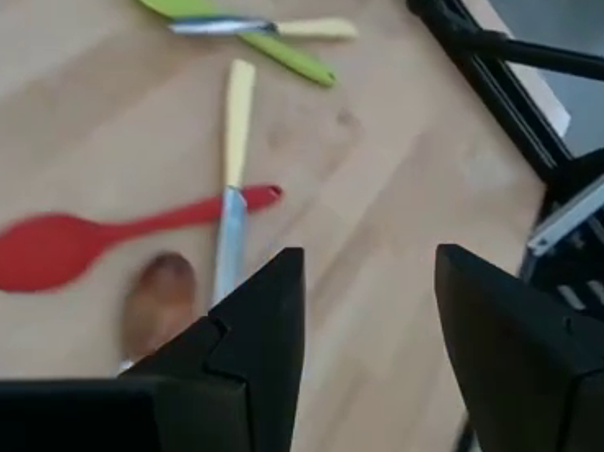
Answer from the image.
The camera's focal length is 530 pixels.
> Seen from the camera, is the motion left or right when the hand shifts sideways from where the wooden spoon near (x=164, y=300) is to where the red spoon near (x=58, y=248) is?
Left.
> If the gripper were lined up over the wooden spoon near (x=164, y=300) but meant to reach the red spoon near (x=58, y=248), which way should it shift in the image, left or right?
Left.
